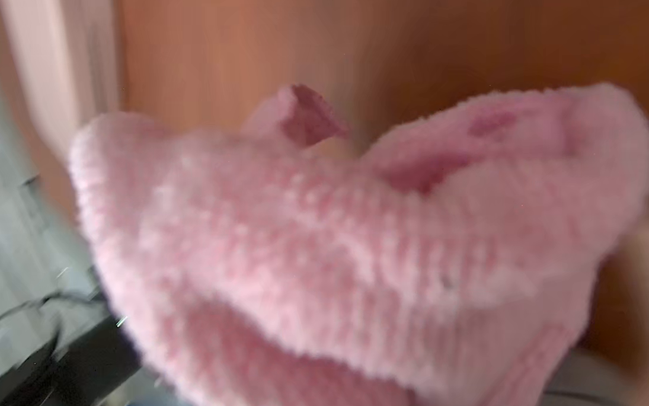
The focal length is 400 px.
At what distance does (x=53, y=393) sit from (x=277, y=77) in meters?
0.43

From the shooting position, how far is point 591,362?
10.1cm

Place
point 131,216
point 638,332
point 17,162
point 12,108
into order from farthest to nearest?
point 17,162, point 12,108, point 638,332, point 131,216

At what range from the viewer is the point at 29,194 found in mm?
699

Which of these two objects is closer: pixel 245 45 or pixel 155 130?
pixel 155 130

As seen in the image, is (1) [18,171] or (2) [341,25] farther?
(1) [18,171]

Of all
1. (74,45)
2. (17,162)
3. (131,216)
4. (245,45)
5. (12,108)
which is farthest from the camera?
(17,162)

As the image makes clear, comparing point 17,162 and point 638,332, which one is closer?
point 638,332

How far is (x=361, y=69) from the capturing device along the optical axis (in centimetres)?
12.1

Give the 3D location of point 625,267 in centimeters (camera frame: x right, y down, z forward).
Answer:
(7.5, 1.5, 9.3)

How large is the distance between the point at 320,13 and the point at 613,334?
12.2cm

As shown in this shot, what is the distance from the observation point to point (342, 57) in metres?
0.12

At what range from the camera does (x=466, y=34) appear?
93mm

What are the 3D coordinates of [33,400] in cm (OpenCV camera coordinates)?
(-26.4, 16.6, 43.6)

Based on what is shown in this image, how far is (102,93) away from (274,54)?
0.15 metres

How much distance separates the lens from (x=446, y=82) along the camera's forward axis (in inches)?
4.06

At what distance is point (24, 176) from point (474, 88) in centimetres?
76.3

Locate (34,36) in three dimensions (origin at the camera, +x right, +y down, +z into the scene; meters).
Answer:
(-0.157, -0.087, 0.234)

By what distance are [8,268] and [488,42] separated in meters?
0.86

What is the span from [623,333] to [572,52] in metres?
0.07

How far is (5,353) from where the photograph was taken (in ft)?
2.66

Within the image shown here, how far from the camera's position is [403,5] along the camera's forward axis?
101mm

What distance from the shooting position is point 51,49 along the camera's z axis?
225 mm
